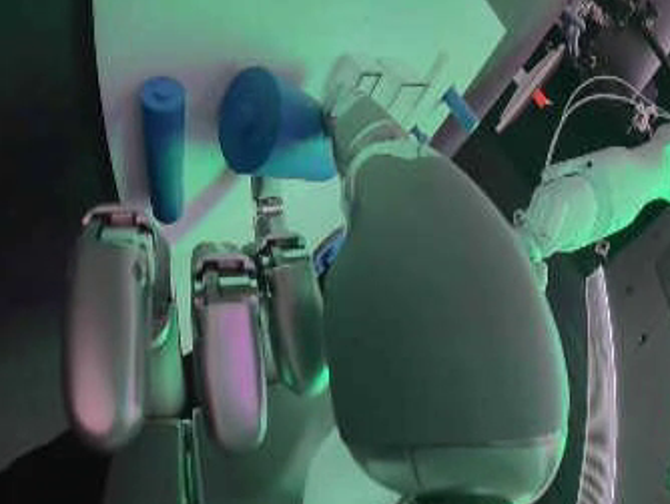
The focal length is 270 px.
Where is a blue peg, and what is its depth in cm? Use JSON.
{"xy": [159, 143], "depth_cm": 7.4}
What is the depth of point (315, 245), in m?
0.349
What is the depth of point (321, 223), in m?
0.306
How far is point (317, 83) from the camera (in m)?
0.132
